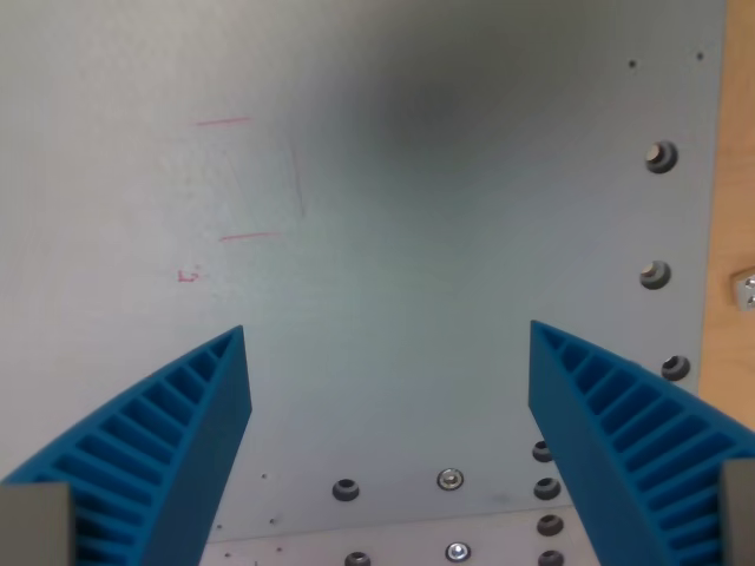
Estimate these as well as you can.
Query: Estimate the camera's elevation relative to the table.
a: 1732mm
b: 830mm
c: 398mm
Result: c: 398mm
